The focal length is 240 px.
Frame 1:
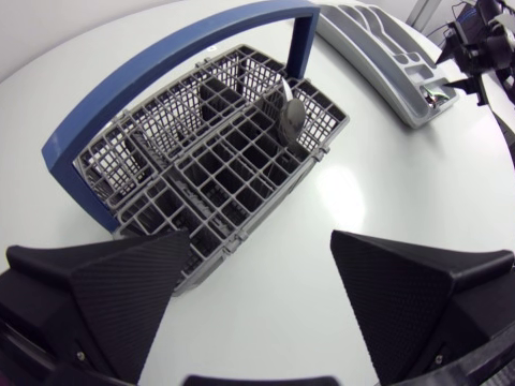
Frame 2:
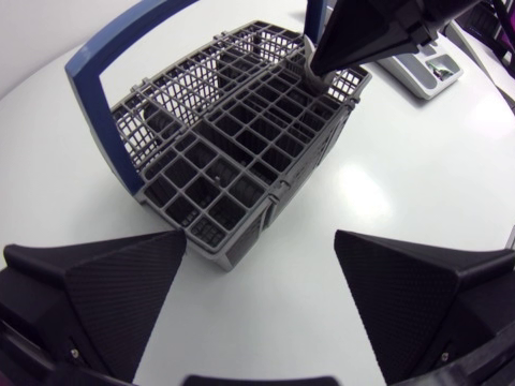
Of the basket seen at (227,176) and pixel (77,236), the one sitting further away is pixel (77,236).
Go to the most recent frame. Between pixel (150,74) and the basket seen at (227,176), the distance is 0.322 m.
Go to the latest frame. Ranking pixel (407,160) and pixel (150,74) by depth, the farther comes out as pixel (150,74).
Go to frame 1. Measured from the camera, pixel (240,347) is 0.236 m away.
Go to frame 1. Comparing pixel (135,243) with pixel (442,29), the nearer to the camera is pixel (135,243).
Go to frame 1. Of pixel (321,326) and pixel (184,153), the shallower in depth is pixel (184,153).
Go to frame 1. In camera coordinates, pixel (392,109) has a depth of 0.397 m.
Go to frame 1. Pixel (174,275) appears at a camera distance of 0.094 m.
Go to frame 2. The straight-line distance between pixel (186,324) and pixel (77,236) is 0.171 m.
